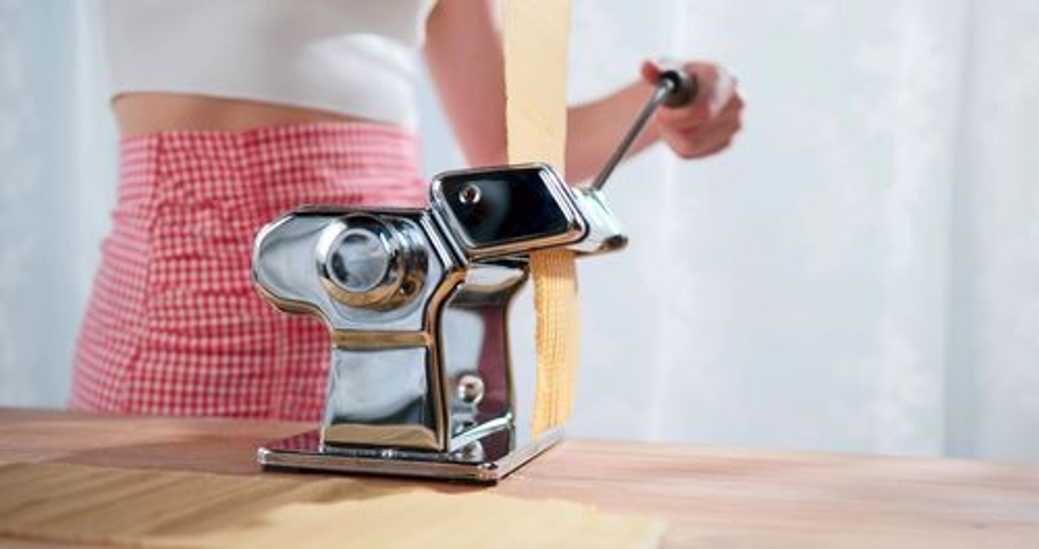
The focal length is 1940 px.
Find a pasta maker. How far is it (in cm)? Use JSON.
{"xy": [431, 312], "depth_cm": 104.5}
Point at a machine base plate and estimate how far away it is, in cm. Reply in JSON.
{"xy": [410, 462], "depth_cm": 105.2}
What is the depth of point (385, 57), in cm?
152.0
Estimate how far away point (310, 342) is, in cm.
143.4
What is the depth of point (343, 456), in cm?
106.2
